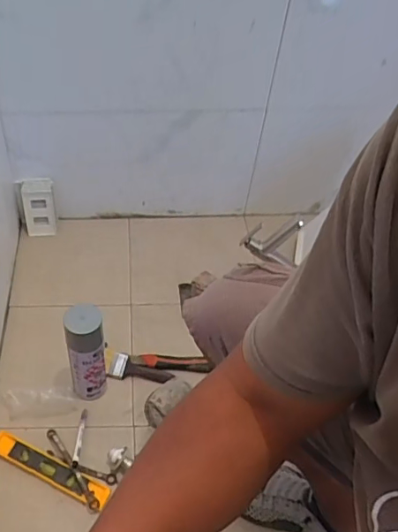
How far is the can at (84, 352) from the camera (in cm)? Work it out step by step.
Endpoints: (81, 304), (89, 400)
Actual size ≈ 17.2 cm
Size in the image = √((89 − 81)² + (400 − 304)²) = 96 px
Focal length ≈ 490 px
Distance = focal length × actual size / size in the image = 490 × 17.2 / 96 = 87.8 cm
